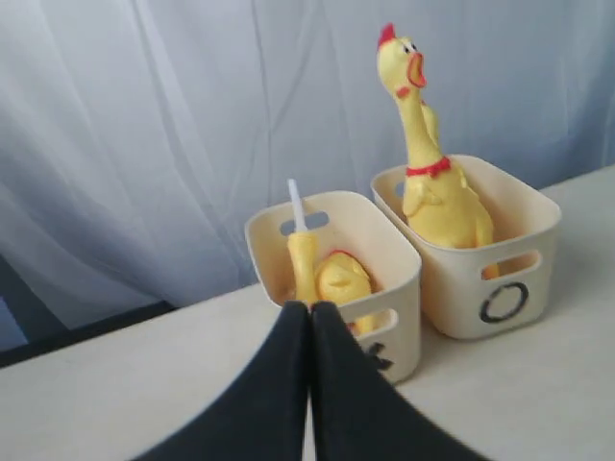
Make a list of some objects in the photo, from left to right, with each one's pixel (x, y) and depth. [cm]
- yellow toy with white stick: [339, 279]; 62.6 cm
- yellow rubber chicken: [341, 279]; 62.6 cm
- beige plastic bin: [348, 221]; 70.9 cm
- yellow rubber chicken: [439, 204]; 54.6 cm
- beige plastic bin: [498, 287]; 55.7 cm

